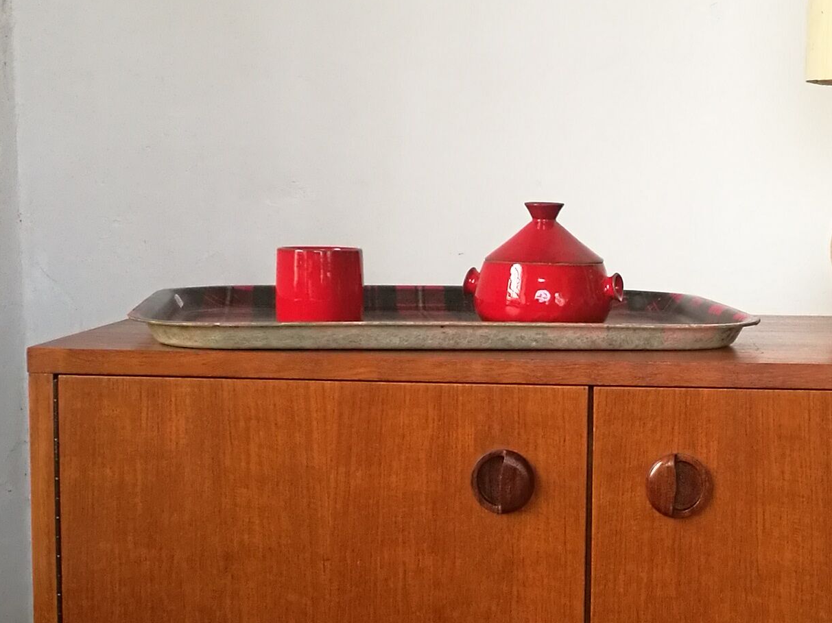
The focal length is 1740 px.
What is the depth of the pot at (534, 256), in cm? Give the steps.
Edges: (464, 281), (622, 281)
Real size ≈ 14.2 cm
Apparent size = 622 - 464 = 158 px
Depth = focal length × real size / apparent size = 1740 × 14.2 / 158 = 156.4 cm
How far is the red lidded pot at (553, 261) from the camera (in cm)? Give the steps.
Edges: (463, 281), (623, 281)
Real size ≈ 14.3 cm
Apparent size = 623 - 463 = 160 px
Depth = focal length × real size / apparent size = 1740 × 14.3 / 160 = 155.5 cm
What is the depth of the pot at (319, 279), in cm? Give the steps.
Edges: (275, 283), (363, 283)
Real size ≈ 7.6 cm
Apparent size = 363 - 275 = 88 px
Depth = focal length × real size / apparent size = 1740 × 7.6 / 88 = 150.3 cm
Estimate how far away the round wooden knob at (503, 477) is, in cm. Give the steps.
Edges: (503, 448), (503, 514)
Real size ≈ 5.1 cm
Apparent size = 514 - 448 = 66 px
Depth = focal length × real size / apparent size = 1740 × 5.1 / 66 = 134.5 cm
